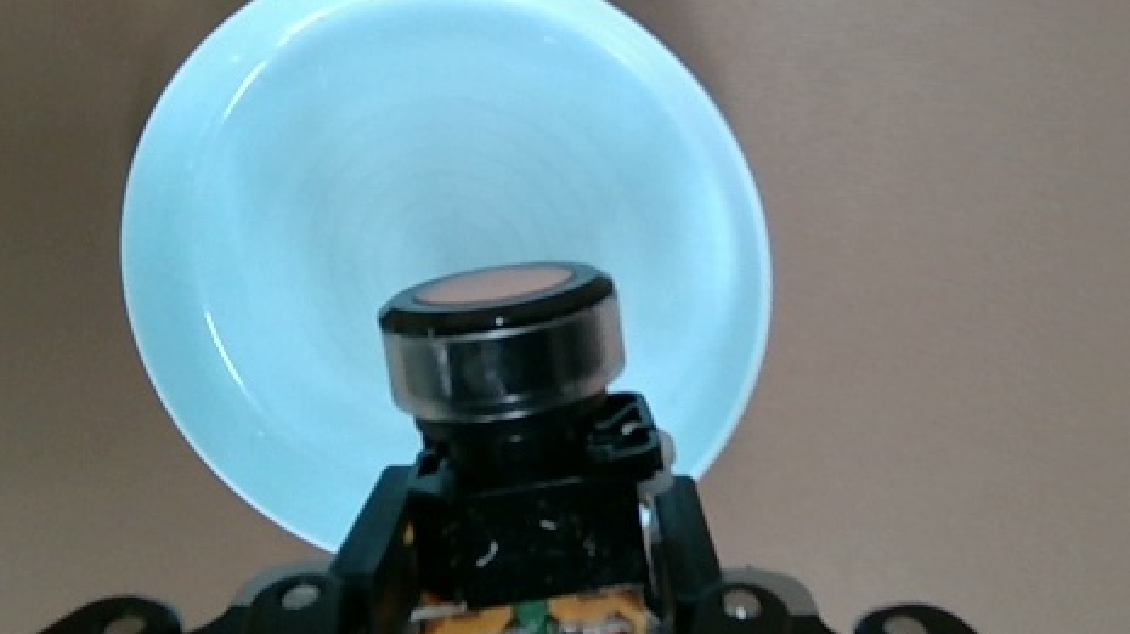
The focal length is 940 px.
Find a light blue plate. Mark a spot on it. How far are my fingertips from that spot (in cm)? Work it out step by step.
Where the fingertips would meet: pixel (546, 528), depth ≈ 16.4 cm
Light blue plate: pixel (404, 120), depth ≈ 26.9 cm
Forward = object depth - fingertip depth = 26.9 - 16.4 = 10.5 cm
Right of the fingertips ≈ -4.7 cm
Down from the fingertips ≈ -7.9 cm
Distance = √(forward² + right² + down²) = √(10.5² + (-4.7)² + (-7.9)²) = 14.0 cm
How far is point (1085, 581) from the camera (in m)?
0.292
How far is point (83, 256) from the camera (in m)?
0.288
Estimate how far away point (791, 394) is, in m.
0.284
